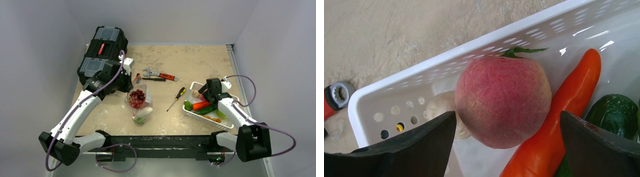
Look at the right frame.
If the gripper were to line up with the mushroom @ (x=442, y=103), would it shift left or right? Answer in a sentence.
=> The side of the gripper that the mushroom @ (x=442, y=103) is on is the left.
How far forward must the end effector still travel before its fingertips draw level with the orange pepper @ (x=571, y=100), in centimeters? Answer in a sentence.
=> In the gripper's forward direction, the gap from the tips to the orange pepper @ (x=571, y=100) measures 1.3 cm.
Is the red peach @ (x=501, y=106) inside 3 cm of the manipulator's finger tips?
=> Yes.
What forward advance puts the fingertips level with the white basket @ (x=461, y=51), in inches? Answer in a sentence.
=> In the gripper's forward direction, the gap from the tips to the white basket @ (x=461, y=51) measures 0.5 in.
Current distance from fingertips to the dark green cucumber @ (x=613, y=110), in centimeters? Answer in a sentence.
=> From the end effector fingertips to the dark green cucumber @ (x=613, y=110) it is 7.5 cm.
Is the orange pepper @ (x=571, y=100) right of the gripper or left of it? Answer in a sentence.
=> To center on the orange pepper @ (x=571, y=100), the arm must translate right.
